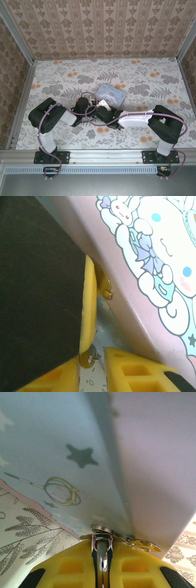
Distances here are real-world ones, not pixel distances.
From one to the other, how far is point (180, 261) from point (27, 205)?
0.256 ft

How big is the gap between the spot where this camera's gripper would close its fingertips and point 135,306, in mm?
43

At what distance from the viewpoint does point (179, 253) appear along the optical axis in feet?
0.288

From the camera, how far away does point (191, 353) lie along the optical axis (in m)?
0.076

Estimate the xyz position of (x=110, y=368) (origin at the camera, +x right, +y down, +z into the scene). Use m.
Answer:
(0.005, 0.032, 0.070)

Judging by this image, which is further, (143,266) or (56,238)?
(143,266)

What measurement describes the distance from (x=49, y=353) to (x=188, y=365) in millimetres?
65

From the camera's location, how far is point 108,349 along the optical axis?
86 millimetres

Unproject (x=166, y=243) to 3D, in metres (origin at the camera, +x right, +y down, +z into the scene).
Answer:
(0.036, -0.027, 0.086)

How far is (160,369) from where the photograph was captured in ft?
0.217

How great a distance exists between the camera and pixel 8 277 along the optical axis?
1.40 inches

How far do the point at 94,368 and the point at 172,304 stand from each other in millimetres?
87

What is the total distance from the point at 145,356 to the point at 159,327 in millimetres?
16

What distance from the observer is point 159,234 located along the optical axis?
0.279 ft

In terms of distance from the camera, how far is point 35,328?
39 millimetres

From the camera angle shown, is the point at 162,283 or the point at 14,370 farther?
the point at 162,283

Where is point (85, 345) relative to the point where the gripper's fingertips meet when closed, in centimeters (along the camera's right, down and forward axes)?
(-0.1, -1.9, -4.1)

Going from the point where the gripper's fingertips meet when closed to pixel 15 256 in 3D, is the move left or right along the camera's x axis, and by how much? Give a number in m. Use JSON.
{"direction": "left", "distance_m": 0.017}

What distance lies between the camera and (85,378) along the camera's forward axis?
12.6cm

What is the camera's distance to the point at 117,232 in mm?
71

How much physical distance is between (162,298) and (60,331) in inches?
2.03

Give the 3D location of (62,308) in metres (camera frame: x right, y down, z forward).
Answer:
(-0.011, 0.004, 0.046)

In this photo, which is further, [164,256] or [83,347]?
[164,256]
